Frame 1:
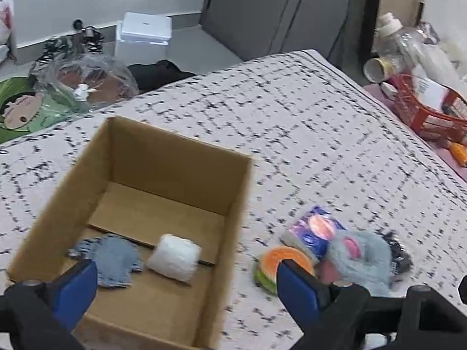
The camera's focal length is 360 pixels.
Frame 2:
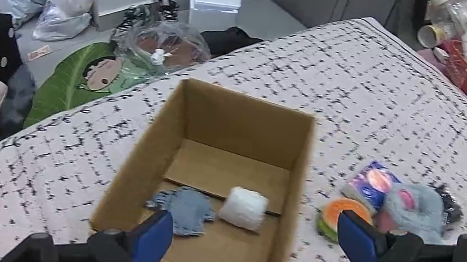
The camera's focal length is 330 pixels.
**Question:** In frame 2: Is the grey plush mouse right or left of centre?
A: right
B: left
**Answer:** A

